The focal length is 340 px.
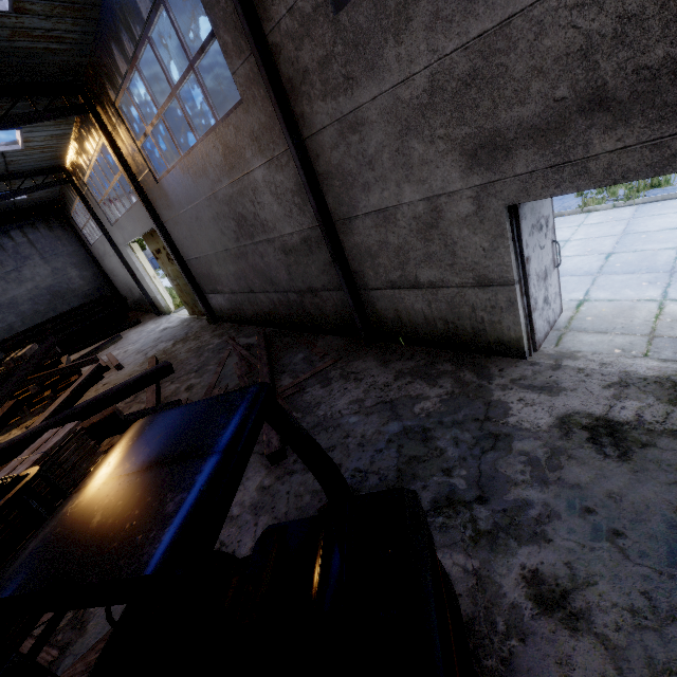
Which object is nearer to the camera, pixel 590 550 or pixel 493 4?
pixel 590 550

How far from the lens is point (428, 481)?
3730mm

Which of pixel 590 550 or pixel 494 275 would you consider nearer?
pixel 590 550

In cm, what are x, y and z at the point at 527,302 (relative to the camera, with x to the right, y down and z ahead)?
(257, -50, 461)

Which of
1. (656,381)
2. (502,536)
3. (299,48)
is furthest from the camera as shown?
(299,48)

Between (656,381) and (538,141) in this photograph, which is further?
(656,381)

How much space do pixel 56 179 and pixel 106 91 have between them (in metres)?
9.39

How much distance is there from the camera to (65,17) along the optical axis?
23.4ft

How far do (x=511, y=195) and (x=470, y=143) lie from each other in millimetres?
749

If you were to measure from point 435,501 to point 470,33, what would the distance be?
4680 millimetres

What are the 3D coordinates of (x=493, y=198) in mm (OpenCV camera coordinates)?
(1822, -1648, 3980)

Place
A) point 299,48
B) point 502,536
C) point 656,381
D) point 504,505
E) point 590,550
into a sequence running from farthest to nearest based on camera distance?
point 299,48
point 656,381
point 504,505
point 502,536
point 590,550

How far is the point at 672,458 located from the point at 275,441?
439 cm

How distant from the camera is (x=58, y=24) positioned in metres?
7.26

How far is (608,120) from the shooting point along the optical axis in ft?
9.80

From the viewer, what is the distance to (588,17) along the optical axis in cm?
275

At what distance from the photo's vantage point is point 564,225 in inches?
355

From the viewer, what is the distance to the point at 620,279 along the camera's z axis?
593 centimetres

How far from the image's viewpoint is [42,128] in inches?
454

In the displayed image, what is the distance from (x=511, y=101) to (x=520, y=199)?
97 centimetres

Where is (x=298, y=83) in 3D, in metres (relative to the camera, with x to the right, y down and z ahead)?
(-0.57, -3.70, 4.90)

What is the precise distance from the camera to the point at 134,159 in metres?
10.1

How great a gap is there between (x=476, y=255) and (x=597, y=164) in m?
1.54
